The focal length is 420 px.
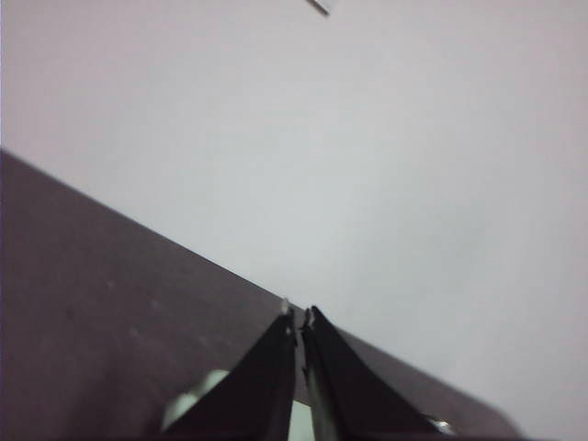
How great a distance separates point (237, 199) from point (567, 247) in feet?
2.365

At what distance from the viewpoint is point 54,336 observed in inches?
17.26

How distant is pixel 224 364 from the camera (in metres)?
0.569

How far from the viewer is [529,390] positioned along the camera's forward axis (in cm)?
108.0

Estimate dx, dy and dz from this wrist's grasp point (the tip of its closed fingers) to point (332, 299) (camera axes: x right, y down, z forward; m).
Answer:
(0.064, 0.134, 0.747)

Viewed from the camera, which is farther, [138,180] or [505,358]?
[505,358]

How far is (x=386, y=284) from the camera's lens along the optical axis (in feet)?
2.873

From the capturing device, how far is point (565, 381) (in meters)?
1.090

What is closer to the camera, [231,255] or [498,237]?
[231,255]

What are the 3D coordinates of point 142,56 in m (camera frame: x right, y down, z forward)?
(-0.239, -0.249, 0.635)

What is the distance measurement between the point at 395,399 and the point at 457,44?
29.70 inches

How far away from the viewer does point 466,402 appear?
0.983m

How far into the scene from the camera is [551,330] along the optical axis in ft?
3.301

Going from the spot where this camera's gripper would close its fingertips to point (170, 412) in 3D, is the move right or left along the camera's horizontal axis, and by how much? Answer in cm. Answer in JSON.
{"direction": "left", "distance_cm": 11.6}

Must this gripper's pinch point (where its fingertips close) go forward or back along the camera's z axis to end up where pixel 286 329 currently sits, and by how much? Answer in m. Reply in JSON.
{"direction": "back", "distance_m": 0.018}

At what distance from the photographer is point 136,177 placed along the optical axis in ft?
2.305

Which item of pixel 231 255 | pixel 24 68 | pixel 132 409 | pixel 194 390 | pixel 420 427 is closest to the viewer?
pixel 420 427

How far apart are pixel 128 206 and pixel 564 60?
2.678 feet

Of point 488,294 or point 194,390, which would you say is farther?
point 488,294

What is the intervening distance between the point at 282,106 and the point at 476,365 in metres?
0.776

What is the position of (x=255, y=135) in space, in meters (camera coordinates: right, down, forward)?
(-0.077, -0.146, 0.710)

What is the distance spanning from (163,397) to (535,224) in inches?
30.94

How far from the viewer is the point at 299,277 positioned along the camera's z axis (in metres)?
0.836

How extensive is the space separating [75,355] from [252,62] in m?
0.481

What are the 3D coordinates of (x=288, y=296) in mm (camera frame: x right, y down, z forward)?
(-24, 154, 850)

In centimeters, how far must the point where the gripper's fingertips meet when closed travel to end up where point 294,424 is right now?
33.9

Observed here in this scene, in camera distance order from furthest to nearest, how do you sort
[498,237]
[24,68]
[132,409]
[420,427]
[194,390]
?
[498,237]
[24,68]
[194,390]
[132,409]
[420,427]
